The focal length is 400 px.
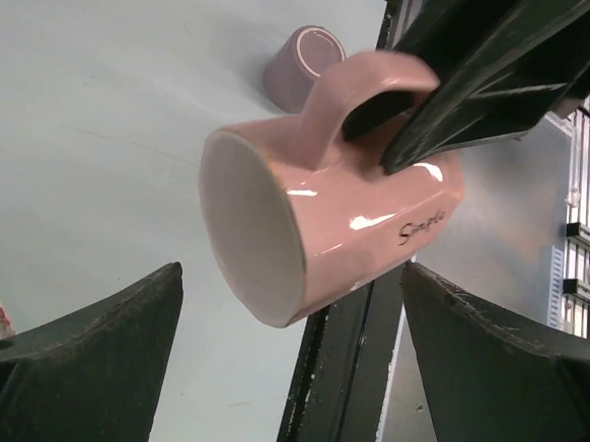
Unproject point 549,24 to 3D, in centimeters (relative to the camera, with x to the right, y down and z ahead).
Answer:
(8.0, -6.2, 12.4)

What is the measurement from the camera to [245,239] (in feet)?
0.531

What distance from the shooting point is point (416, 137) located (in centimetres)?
13.6

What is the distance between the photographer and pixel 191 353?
448 mm

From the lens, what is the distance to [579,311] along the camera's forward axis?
30.70 inches

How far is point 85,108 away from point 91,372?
0.438 metres

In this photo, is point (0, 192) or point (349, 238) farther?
point (0, 192)

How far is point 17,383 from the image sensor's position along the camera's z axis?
6.2 centimetres

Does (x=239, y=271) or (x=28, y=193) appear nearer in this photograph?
(x=239, y=271)

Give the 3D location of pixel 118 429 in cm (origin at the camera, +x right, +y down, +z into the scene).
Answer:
(-4.3, 5.1, 9.5)

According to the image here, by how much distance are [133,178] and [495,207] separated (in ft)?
2.009

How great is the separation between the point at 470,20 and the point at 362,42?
572 millimetres

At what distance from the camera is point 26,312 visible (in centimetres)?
38.6

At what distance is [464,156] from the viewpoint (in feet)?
2.319

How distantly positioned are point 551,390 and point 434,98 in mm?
97

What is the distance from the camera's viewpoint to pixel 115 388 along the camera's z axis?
94mm

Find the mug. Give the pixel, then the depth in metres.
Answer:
(303,221), 0.131 metres

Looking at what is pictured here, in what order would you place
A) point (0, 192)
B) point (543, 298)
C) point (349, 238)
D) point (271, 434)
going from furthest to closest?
point (543, 298)
point (271, 434)
point (0, 192)
point (349, 238)
